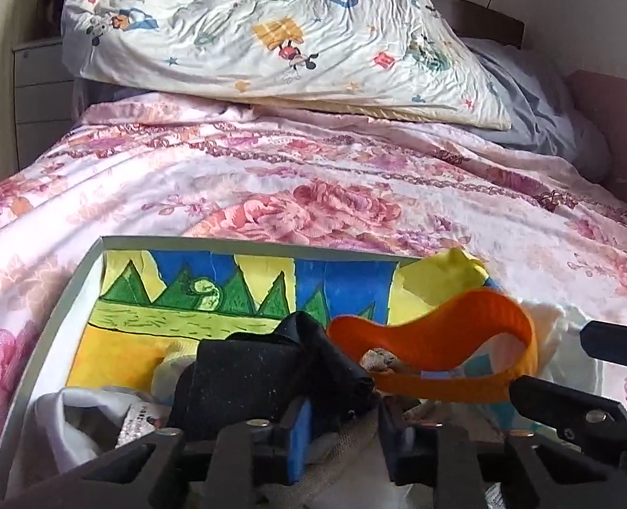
Pixel [334, 488] — depth (cm)? Digits only. 16.5
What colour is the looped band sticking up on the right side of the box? Bright orange
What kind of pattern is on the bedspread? The bedspread has a floral pattern with large pink flowers.
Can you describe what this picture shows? A gripper is held over an open box of cloth items, including a black one and a looped band, on a bed with a cartoon-print pillow or folded bedding behind it.
Is the box located at [63, 313] less than 16 cm away from where the picture was taken? nope
